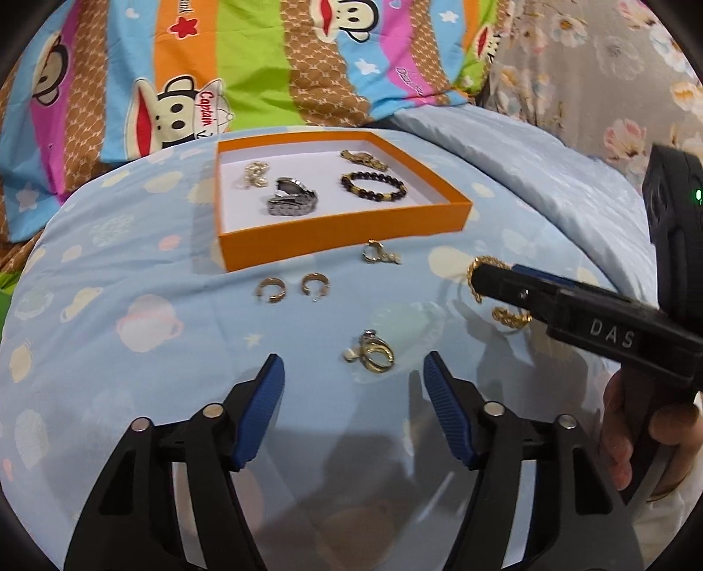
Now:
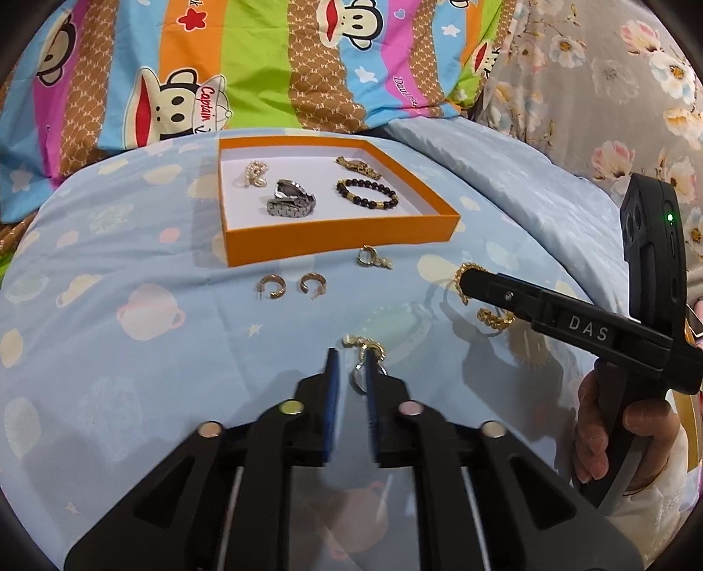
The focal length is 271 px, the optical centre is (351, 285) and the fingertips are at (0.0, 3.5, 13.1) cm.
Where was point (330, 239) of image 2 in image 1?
[333, 236]
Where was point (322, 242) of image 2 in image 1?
[325, 240]
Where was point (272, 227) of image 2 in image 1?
[269, 227]
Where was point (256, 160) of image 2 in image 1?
[256, 161]
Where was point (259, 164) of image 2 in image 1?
[259, 163]
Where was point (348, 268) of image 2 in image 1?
[353, 265]
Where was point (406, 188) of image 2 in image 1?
[414, 178]
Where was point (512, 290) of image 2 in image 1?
[528, 287]
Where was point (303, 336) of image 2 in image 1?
[306, 342]
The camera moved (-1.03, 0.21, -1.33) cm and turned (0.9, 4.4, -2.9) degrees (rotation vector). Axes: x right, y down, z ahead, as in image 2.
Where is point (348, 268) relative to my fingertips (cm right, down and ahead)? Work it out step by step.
Same point in image 1: (353, 265)
Lens distortion: small
Without the rotation = (353, 265) rotated by (-0.9, -4.4, 2.9) degrees = (333, 269)
Shift in x = 333 - 348 = -15 px
Pixels from centre = 333 - 351 = -18 px
Depth = (focal length * move right - pixels from centre * move ahead) / shift = (271 * (-1.03) - (-18) * (-1.33)) / (-15) = (-279.13 - 23.94) / (-15) = -303.07 / (-15) = 20.2 cm
Right of the camera = (x - centre x) * depth / focal length = (348 - 351) * 20.2 / 271 = -0.2 cm
Down from the camera = (y - centre y) * depth / focal length = (268 - 285) * 20.2 / 271 = -1.3 cm
Offset = (right, down, depth) - fingertips = (-0.2, -1.3, 20.2) - (0.0, 3.5, 13.1) = (-0.2, -4.8, 7.1) cm
If I closed now, would that point be between the fingertips? no
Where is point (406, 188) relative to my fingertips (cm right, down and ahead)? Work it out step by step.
Same point in image 1: (414, 178)
Lens distortion: small
Without the rotation = (414, 178) rotated by (-0.9, -4.4, 2.9) degrees = (397, 187)
Shift in x = 397 - 406 = -9 px, too small to triangulate
Estimated depth ≈ 30.2 cm
Right of the camera ≈ 6.5 cm
Down from the camera ≈ -11.4 cm
Offset = (right, down, depth) - fingertips = (6.5, -11.4, 30.2) - (0.0, 3.5, 13.1) = (6.5, -14.9, 17.1) cm
If I closed now, would that point be between the fingertips? no
